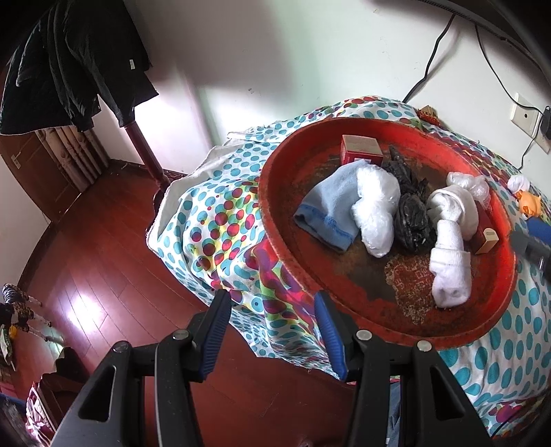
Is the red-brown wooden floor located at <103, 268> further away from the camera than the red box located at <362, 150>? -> Yes.
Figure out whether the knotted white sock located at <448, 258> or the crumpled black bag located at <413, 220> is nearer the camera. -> knotted white sock
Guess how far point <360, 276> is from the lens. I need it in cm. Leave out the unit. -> 17.4
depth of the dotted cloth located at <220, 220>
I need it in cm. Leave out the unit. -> 38.0
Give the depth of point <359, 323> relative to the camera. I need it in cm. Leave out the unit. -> 11.6
